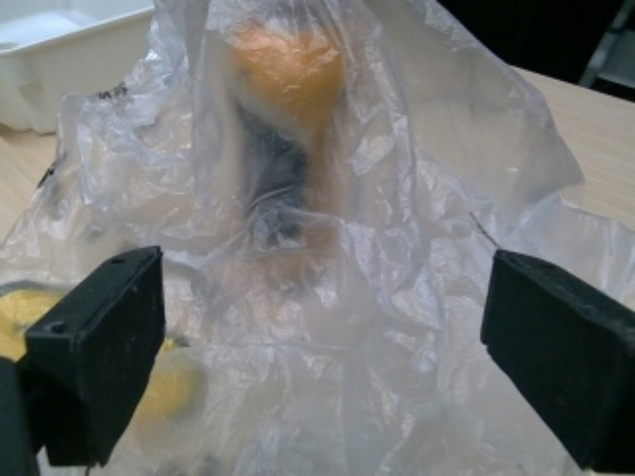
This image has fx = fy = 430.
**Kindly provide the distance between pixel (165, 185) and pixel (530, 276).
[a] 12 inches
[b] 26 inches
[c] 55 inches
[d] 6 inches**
d

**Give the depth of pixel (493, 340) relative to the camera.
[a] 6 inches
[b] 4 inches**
b

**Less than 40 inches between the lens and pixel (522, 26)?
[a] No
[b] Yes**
a

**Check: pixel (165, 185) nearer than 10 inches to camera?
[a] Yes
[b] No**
a

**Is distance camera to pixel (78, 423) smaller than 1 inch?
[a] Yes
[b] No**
b

